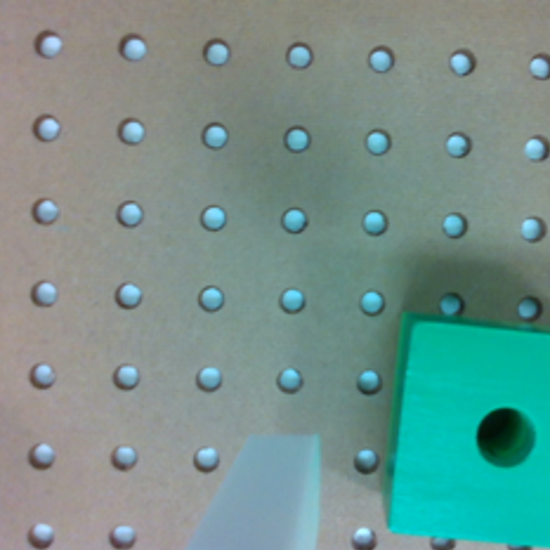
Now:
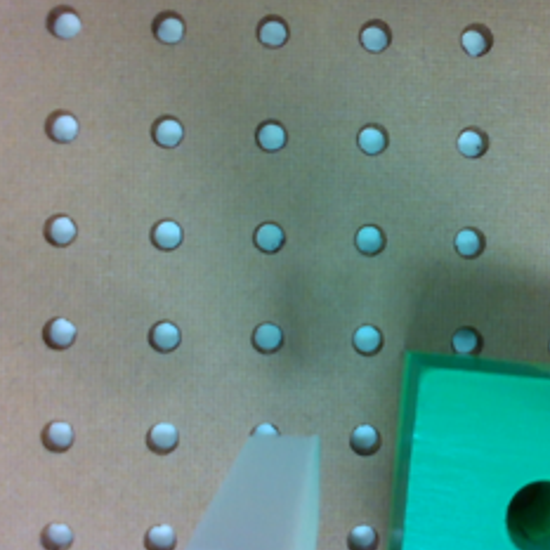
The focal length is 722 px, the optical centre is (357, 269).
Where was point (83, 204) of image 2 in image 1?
[148, 192]
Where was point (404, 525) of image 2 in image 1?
[398, 442]
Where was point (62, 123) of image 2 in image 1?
[130, 128]
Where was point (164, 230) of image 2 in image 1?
[211, 214]
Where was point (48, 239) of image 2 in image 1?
[120, 221]
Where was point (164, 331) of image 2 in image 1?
[210, 295]
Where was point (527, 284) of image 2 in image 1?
[501, 259]
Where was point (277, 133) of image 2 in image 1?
[302, 137]
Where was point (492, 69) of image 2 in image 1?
[474, 86]
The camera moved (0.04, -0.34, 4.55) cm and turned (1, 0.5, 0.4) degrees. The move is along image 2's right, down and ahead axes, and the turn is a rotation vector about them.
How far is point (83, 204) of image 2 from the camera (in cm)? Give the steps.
Same point in image 1: (148, 192)
Lens distortion: small
Corrected for the turn = (148, 192) rotated by (-1, -0.5, -0.4) degrees = (141, 206)
Disparity in x = 141 - 83 = 58 px
Pixels from centre = 141 - 357 = -216 px
Depth = (focal length * move right - pixels from centre * move ahead) / disparity = (722 * 0.04 - (-216) * 4.55) / 58 = (28.88 - (-982.8)) / 58 = 1011.68 / 58 = 17.4 cm
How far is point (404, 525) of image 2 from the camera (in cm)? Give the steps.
Same point in image 1: (398, 442)
Lens distortion: small
Corrected for the turn = (398, 442) rotated by (-1, -0.5, -0.4) degrees = (393, 455)
Disparity in y = 455 - 525 = -70 px
Pixels from centre = 455 - 269 = 186 px
Depth = (focal length * move down - pixels from centre * move ahead) / disparity = (722 * (-0.34) - 186 * 4.55) / (-70) = (-245.48 - 846.3) / (-70) = -1091.78 / (-70) = 15.6 cm
